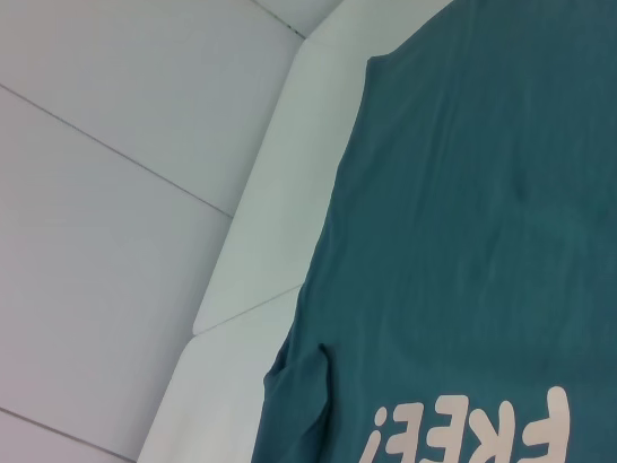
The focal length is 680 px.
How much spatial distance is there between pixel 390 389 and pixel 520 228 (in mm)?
143

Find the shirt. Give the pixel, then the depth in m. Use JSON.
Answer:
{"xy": [519, 228], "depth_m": 0.446}

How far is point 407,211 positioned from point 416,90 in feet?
0.54

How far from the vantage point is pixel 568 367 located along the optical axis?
14.01 inches

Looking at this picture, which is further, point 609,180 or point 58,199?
point 58,199

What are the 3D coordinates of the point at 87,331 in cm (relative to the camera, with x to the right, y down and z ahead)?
(-29.1, 13.2, 91.8)

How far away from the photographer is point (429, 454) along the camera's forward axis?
1.356 feet

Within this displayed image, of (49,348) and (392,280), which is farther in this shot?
(49,348)

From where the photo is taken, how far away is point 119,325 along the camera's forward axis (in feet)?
3.09

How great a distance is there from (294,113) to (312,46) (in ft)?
0.56

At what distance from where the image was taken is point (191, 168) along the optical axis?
1059mm

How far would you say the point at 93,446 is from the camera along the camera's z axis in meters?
0.89

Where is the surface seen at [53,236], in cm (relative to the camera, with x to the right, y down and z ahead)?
(-33.9, 0.7, 92.7)

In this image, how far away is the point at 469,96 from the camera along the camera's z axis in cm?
59.3

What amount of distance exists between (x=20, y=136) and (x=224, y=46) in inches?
14.40

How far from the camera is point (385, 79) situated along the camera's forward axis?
0.77 metres

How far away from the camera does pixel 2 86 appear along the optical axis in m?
0.94

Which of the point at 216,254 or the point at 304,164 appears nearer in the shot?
the point at 304,164
